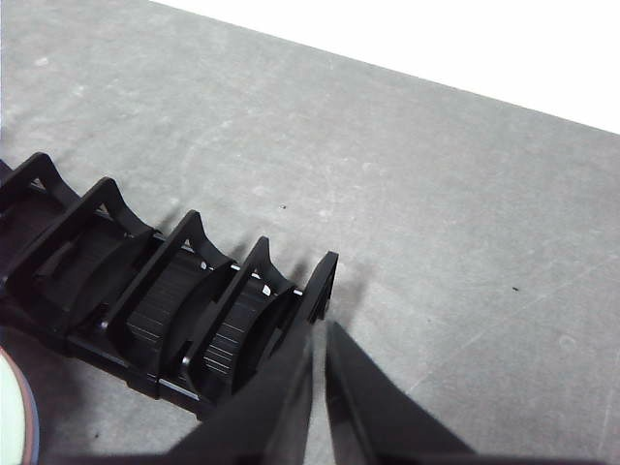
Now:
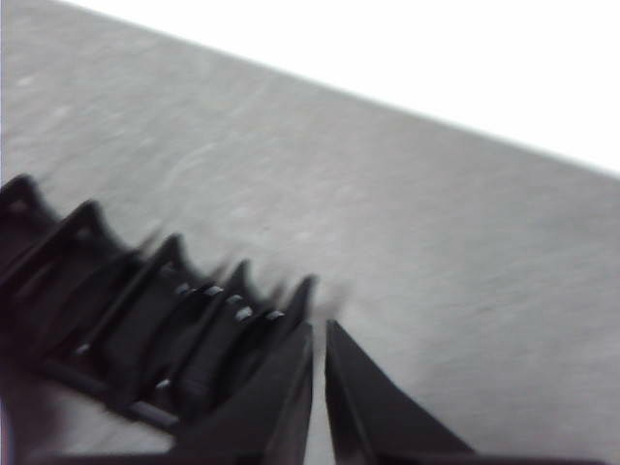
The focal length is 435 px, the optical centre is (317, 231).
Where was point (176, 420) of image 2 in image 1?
[198, 399]
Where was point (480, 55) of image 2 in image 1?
[508, 22]
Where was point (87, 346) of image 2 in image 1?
[108, 324]
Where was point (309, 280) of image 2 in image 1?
[331, 258]
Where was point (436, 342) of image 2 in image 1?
[463, 321]
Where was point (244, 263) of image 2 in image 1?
[263, 242]
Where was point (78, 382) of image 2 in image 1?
[100, 360]
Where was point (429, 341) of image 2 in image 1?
[456, 320]
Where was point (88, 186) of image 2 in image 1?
[106, 165]
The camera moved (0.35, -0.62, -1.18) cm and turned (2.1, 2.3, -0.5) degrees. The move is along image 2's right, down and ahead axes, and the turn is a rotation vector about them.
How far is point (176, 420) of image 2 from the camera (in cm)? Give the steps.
In image 1: (198, 399)
Lens distortion: small
With the camera's turn undone = (198, 399) rotated by (-2.1, -2.3, 0.5) degrees = (175, 419)
Parallax in x = 175 - 176 = -1 px, too small to triangulate
Estimated depth ≈ 29.6 cm
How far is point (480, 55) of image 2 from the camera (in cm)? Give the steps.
In image 1: (508, 22)
Lens distortion: small
With the camera's turn undone = (508, 22) rotated by (-2.1, -2.3, 0.5) degrees = (486, 46)
Parallax in y = 46 - 55 = -9 px, too small to triangulate
Estimated depth ≈ 53.8 cm
